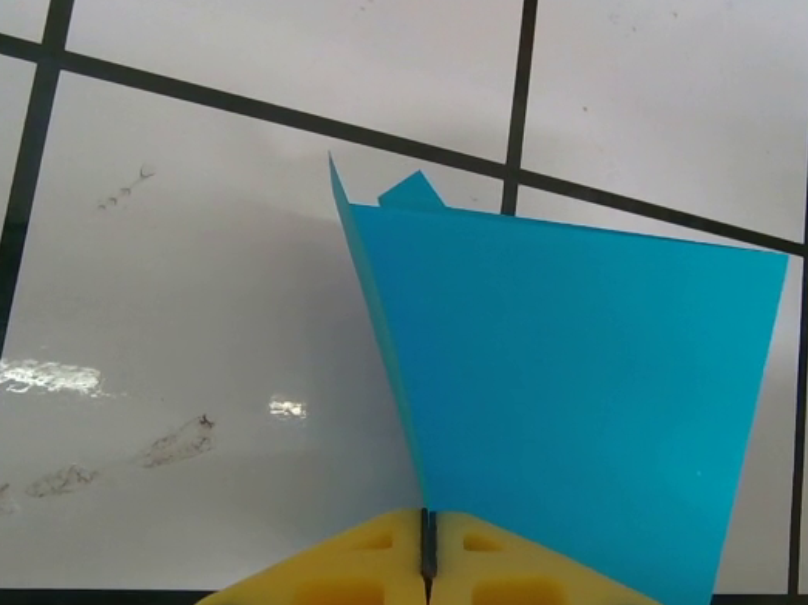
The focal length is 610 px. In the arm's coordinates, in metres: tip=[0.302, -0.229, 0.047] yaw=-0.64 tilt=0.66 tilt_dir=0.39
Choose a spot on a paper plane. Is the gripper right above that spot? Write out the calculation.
Paper plane: pixel (578, 378)
Going straight down, the gripper lands at: (359, 496)
Gap right in the picture ≈ 0.032 m
Gap up in the picture ≈ 0.025 m
Picture right, in the arm's axes = (cos(yaw), sin(yaw)) = (cos(-0.64), sin(-0.64)) = (0.802, -0.597)
Picture up, in the arm's axes = (-sin(yaw), cos(yaw)) = (0.597, 0.802)
Move = gap right · picture right + gap up · picture up = 0.032 · (0.802, -0.597) + 0.025 · (0.597, 0.802) = (0.041, 0.001) m
Target = tip + move = (0.302, -0.229) + (0.041, 0.001) = (0.343, -0.228) m
Length of the move = √(0.041² + 0.001²) = 0.041 m
Lined up (within 0.02 m)? 0.041 ≥ 0.02, so no
